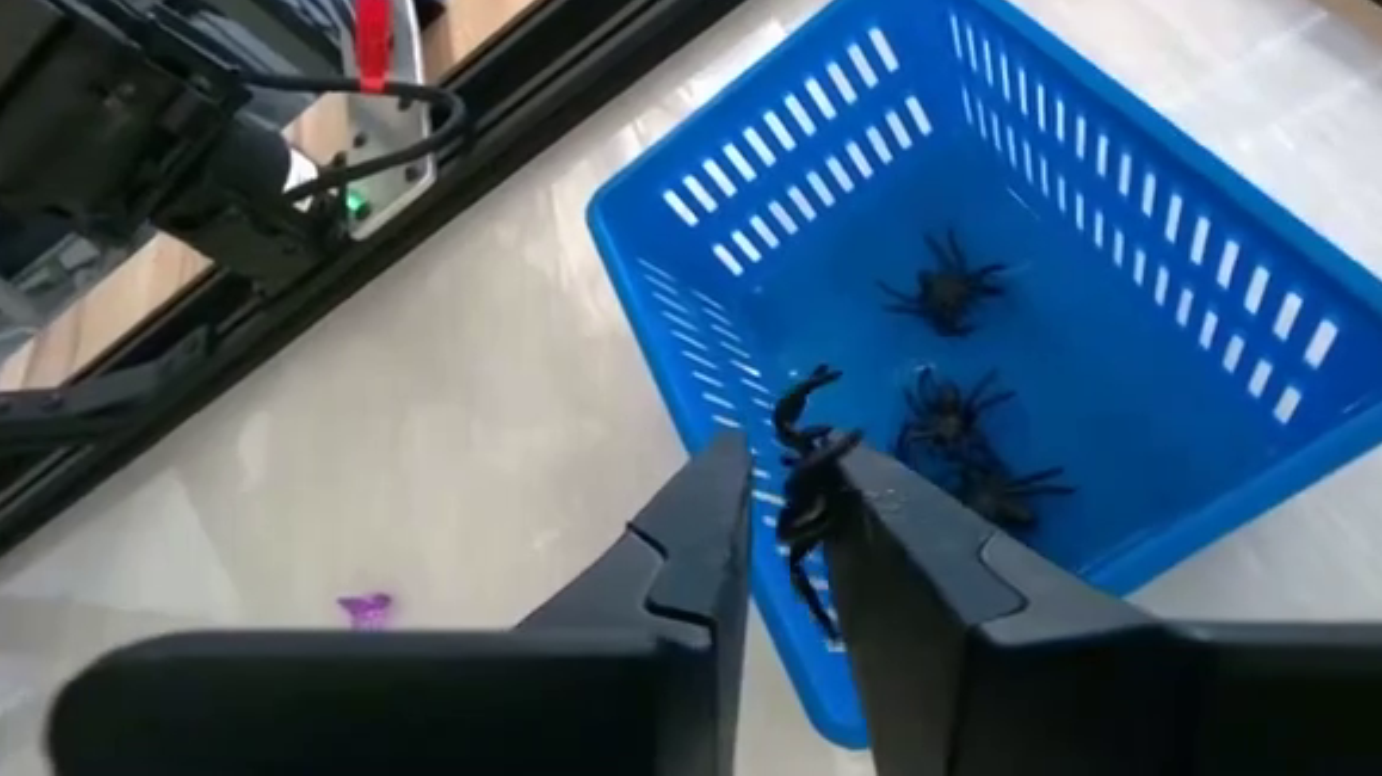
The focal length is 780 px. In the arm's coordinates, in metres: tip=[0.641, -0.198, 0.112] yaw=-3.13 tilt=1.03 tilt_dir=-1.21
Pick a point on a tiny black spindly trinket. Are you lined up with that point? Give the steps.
Tiny black spindly trinket: pixel (819, 481)
Spot straight below the gripper: (977, 622)
Offset right in the picture: about 0.002 m
Offset up in the picture: about -0.001 m
Picture right, in the arm's axes = (cos(yaw), sin(yaw)) = (cos(-3.13), sin(-3.13)) = (-1.000, -0.012)
Picture up, in the arm's axes = (-sin(yaw), cos(yaw)) = (0.012, -1.000)
Move = offset right * picture right + offset up * picture up = 0.002 * (-1.000, -0.012) + (-0.001) * (0.012, -1.000) = (-0.002, 0.001) m
Target = tip + move = (0.641, -0.198) + (-0.002, 0.001) = (0.639, -0.197) m
Length of the move = sqrt((-0.002)^2 + 0.001^2) = 0.002 m
Lined up (within 0.02 m)? 0.002 < 0.02, so yes
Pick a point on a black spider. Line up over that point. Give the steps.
Black spider: pixel (953, 287)
Spot straight below the gripper: (977, 622)
Offset right in the picture: about 0.010 m (as if seen from straight overhead; perspective puts the point's pixel left of the landing spot)
Offset up in the picture: about 0.084 m
Picture right, in the arm's axes = (cos(yaw), sin(yaw)) = (cos(-3.13), sin(-3.13)) = (-1.000, -0.012)
Picture up, in the arm's axes = (-sin(yaw), cos(yaw)) = (0.012, -1.000)
Move = offset right * picture right + offset up * picture up = 0.010 * (-1.000, -0.012) + 0.084 * (0.012, -1.000) = (-0.009, -0.084) m
Target = tip + move = (0.641, -0.198) + (-0.009, -0.084) = (0.632, -0.282) m
Length of the move = sqrt((-0.009)^2 + (-0.084)^2) = 0.084 m
Lined up before the move (within 0.02 m)? 0.084 >= 0.02, so no
